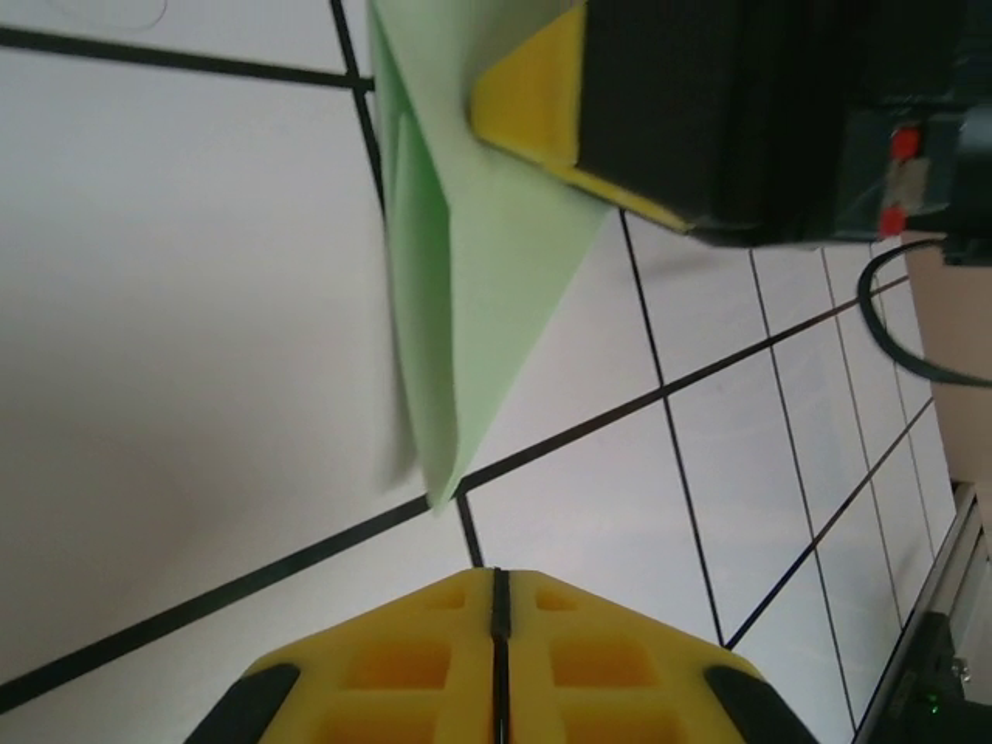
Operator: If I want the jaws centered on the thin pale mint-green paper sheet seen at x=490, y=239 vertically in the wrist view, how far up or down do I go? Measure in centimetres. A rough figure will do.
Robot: up: 3
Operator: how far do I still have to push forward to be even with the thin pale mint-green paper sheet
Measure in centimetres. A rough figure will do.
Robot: 10
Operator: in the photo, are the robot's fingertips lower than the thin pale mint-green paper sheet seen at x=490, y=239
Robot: yes
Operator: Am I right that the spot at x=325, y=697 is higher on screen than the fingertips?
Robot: no
